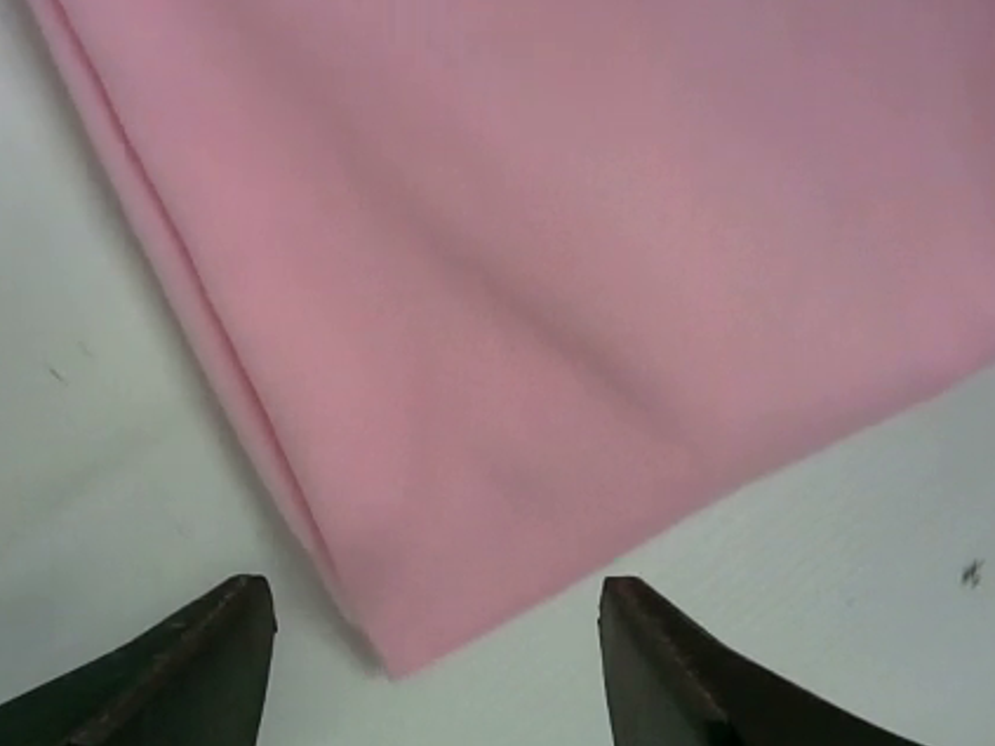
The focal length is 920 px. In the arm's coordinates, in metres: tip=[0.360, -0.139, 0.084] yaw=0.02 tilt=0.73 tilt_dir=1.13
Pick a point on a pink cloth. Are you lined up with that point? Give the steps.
Pink cloth: at (544, 224)
Going straight down, the gripper lands at: (329, 495)
Error right in the image: about 0.050 m
Error up in the image: about 0.061 m
Image right, in the arm's axes = (cos(yaw), sin(yaw)) = (cos(0.02), sin(0.02)) = (1.000, 0.020)
Image up, in the arm's axes = (-sin(yaw), cos(yaw)) = (-0.020, 1.000)
Move = error right * image right + error up * image up = 0.050 * (1.000, 0.020) + 0.061 * (-0.020, 1.000) = (0.049, 0.062) m
Goal = tip + move = (0.360, -0.139) + (0.049, 0.062) = (0.409, -0.077) m
Distance to move = sqrt(0.049^2 + 0.062^2) = 0.079 m
Lined up (within 0.02 m)? 0.079 >= 0.02, so no
